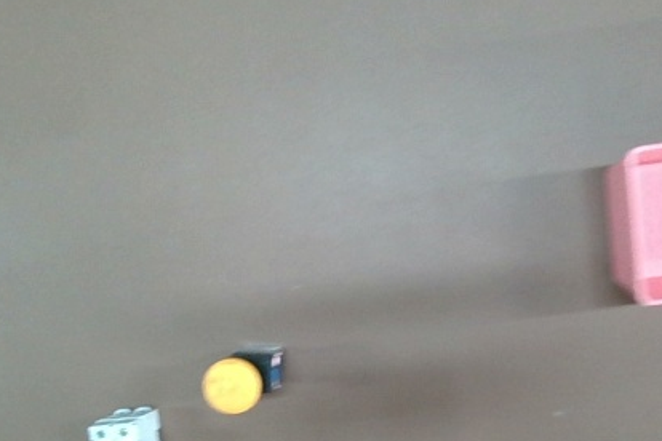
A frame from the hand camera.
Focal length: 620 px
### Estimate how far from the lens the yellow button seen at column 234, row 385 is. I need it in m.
0.426 m

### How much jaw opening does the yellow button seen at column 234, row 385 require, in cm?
4.1 cm

